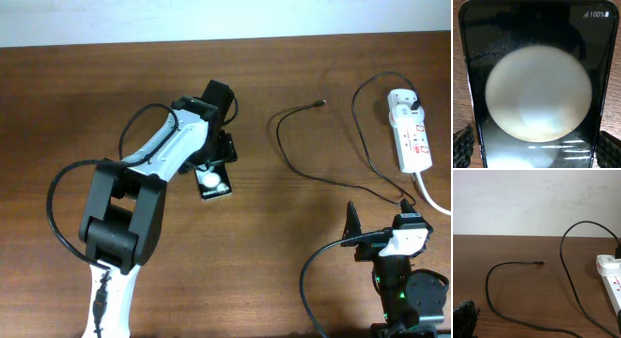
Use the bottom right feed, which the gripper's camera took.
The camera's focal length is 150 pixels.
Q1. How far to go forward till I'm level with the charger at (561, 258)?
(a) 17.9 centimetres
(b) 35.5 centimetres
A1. b

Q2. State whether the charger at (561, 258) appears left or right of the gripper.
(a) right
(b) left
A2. a

